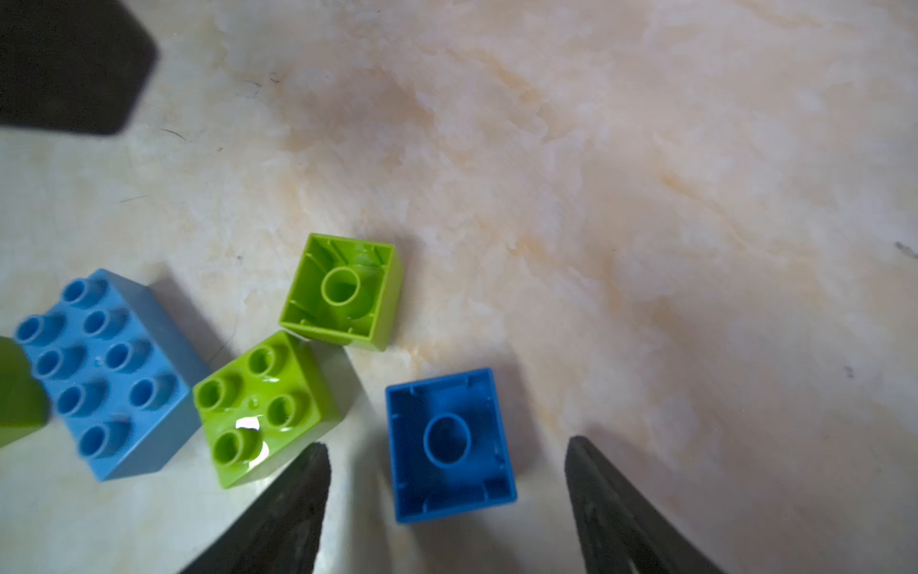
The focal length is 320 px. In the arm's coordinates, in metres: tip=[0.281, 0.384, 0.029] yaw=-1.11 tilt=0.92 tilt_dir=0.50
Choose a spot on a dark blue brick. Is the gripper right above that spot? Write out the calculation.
Dark blue brick: at (449, 445)
Going straight down, the gripper lands at: (449, 459)
Offset right in the picture ≈ 0.000 m
Offset up in the picture ≈ 0.003 m
Picture right, in the arm's axes = (cos(yaw), sin(yaw)) = (cos(-1.11), sin(-1.11)) = (0.445, -0.896)
Picture up, in the arm's axes = (-sin(yaw), cos(yaw)) = (0.896, 0.445)
Move = offset right · picture right + offset up · picture up = 0.000 · (0.445, -0.896) + 0.003 · (0.896, 0.445) = (0.003, 0.001) m
New position = tip + move = (0.281, 0.384) + (0.003, 0.001) = (0.284, 0.385) m
Length of the move = √(0.003² + 0.001²) = 0.003 m
Lined up (within 0.02 m)? 0.003 < 0.02, so yes
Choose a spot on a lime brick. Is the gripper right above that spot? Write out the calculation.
Lime brick: at (262, 408)
Going straight down, the gripper lands at: (449, 459)
Offset right in the picture ≈ -0.056 m
Offset up in the picture ≈ 0.012 m
Picture right, in the arm's axes = (cos(yaw), sin(yaw)) = (cos(-1.11), sin(-1.11)) = (0.445, -0.896)
Picture up, in the arm's axes = (-sin(yaw), cos(yaw)) = (0.896, 0.445)
Move = offset right · picture right + offset up · picture up = -0.056 · (0.445, -0.896) + 0.012 · (0.896, 0.445) = (-0.014, 0.056) m
New position = tip + move = (0.281, 0.384) + (-0.014, 0.056) = (0.267, 0.440) m
Length of the move = √((-0.014)² + 0.056²) = 0.058 m
Lined up (within 0.02 m)? 0.058 ≥ 0.02, so no
